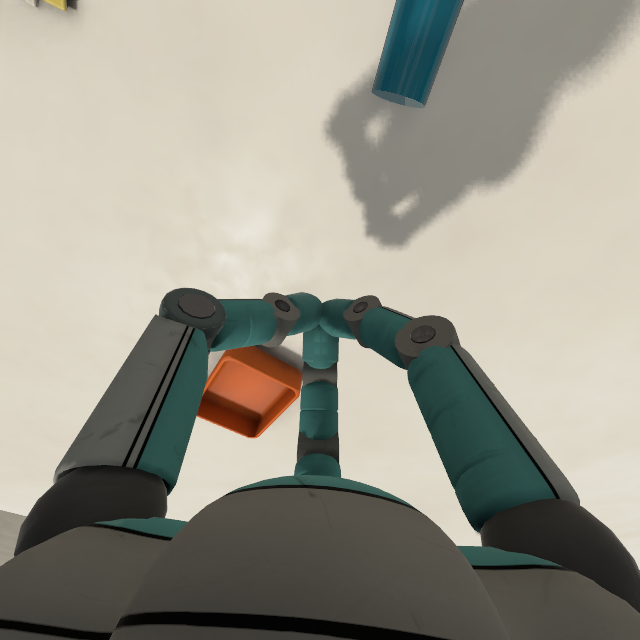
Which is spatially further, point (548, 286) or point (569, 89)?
point (548, 286)

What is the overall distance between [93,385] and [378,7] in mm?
512

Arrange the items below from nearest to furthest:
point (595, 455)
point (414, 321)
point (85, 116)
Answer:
point (414, 321)
point (85, 116)
point (595, 455)

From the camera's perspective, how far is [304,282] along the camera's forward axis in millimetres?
271

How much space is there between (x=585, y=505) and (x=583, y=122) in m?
0.643

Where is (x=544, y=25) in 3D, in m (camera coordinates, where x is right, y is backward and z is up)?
(0.137, -0.163, 0.180)

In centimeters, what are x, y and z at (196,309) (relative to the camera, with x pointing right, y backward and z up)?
(-4.4, -9.4, 0.4)

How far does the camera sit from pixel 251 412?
15.32 inches

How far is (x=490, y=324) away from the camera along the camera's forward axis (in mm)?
285

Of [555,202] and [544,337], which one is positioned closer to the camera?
[555,202]

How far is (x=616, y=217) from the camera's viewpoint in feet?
0.719

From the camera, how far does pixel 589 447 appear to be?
1.289 ft

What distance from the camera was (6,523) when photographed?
11.682ft

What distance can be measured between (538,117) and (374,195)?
12.0 centimetres

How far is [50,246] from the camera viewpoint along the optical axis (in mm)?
266

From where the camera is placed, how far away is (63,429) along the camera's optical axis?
1.500 feet

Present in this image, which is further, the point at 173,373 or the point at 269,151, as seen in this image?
the point at 269,151

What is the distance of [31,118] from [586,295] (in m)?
0.503

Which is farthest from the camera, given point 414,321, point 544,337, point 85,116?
point 544,337

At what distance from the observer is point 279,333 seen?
12.7cm

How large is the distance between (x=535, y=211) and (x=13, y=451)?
0.891 metres

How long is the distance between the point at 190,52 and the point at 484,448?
0.271 metres

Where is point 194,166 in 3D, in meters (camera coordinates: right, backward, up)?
(-0.103, -0.218, 0.125)
